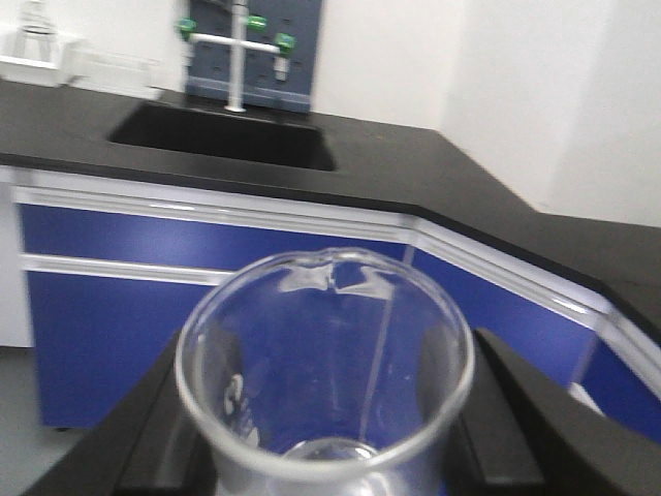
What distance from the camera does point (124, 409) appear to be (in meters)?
0.085

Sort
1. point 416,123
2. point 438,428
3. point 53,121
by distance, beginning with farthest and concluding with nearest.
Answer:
point 416,123 → point 53,121 → point 438,428

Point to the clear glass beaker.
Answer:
(321, 346)

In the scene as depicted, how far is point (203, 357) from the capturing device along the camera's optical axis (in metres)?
0.100

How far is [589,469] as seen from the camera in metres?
0.066

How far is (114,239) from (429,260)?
2.121 feet

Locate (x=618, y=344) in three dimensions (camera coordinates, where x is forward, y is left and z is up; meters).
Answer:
(0.862, -0.484, -0.191)

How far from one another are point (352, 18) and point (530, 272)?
3.321 ft

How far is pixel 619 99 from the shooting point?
40.74 inches

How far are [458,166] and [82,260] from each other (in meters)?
0.923

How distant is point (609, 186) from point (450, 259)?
404mm

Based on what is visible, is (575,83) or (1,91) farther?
(1,91)

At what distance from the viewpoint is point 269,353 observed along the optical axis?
0.374 feet

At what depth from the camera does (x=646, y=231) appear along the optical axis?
3.609 ft

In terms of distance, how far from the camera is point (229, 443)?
0.082m

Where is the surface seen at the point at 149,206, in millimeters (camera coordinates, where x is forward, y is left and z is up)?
(1005, 355, 49)

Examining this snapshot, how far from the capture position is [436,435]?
0.279ft

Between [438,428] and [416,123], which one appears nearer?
[438,428]
